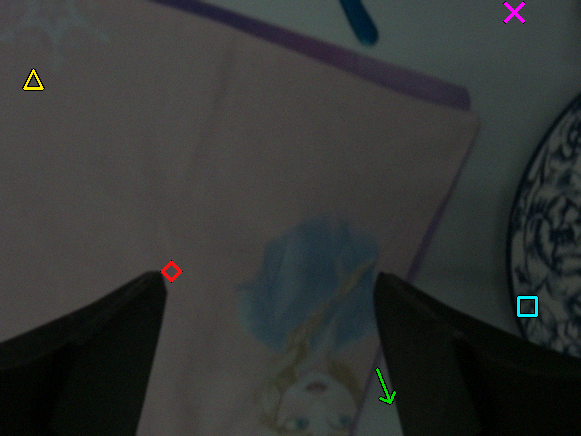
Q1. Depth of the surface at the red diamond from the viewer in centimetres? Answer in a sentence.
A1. That's 24.7 centimeters.

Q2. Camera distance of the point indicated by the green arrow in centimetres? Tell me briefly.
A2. Maybe 24.5 centimeters.

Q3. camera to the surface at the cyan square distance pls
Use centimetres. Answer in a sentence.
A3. The surface at the cyan square sits about 21.9 centimeters away.

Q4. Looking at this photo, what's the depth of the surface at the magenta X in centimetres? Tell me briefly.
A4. Around 22.7 centimeters.

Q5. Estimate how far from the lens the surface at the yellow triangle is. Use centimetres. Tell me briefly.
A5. Somewhere near 24.5 centimeters.

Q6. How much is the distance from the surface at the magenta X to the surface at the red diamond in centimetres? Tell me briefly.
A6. Straight line: 23.2 centimeters.

